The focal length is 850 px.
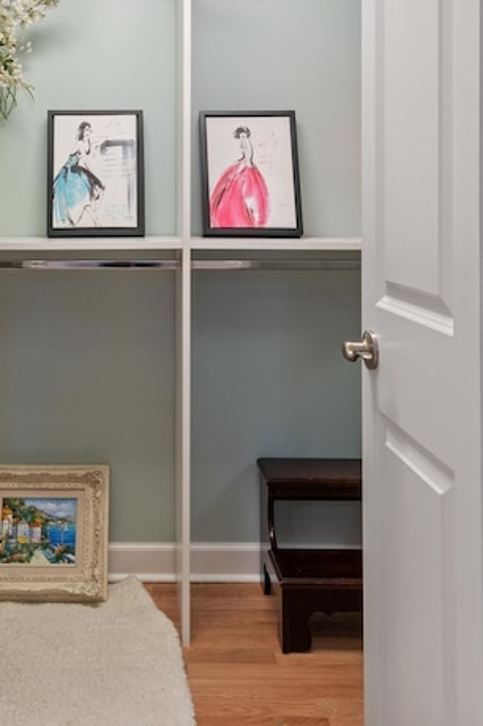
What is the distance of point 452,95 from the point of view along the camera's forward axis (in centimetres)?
111

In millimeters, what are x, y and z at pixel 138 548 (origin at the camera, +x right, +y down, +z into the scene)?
(-343, 586, 2862)

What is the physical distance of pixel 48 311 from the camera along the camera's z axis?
2.72 metres

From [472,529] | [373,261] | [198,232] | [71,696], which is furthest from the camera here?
[198,232]

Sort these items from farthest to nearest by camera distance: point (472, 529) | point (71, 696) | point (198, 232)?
1. point (198, 232)
2. point (71, 696)
3. point (472, 529)

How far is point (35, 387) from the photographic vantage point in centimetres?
276

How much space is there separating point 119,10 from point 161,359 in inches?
44.9

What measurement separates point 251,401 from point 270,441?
0.47 feet

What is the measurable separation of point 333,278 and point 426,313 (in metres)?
1.56

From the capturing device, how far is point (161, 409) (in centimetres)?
282

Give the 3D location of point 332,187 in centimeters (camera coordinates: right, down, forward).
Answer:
(29, -57, 274)

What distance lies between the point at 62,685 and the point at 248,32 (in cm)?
196

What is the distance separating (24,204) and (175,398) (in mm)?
794

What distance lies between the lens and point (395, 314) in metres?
1.38

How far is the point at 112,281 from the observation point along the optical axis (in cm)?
272

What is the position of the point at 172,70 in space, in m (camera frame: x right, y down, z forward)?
(-0.21, -0.94, 2.60)

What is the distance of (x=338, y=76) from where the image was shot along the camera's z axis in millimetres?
2685

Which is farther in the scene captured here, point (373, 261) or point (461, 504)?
point (373, 261)

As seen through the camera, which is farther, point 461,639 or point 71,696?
point 71,696

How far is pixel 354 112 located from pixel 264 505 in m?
1.30

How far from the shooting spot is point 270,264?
2536 millimetres

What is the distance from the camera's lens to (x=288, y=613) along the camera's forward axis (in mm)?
2486
